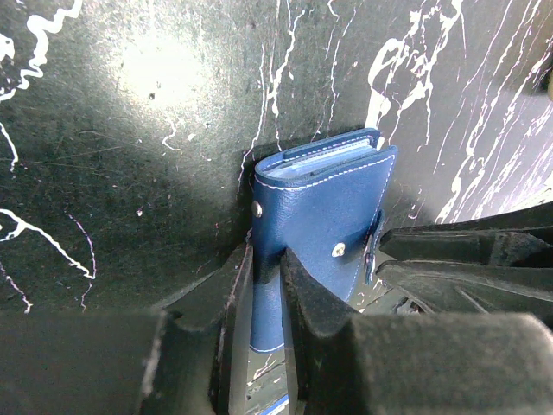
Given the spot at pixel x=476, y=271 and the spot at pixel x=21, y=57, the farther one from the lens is the spot at pixel x=476, y=271.
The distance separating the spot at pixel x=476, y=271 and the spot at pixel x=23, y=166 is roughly 17 cm.
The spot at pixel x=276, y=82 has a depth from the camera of 11 cm.
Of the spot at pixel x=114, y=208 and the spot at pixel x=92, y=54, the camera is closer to the spot at pixel x=92, y=54.
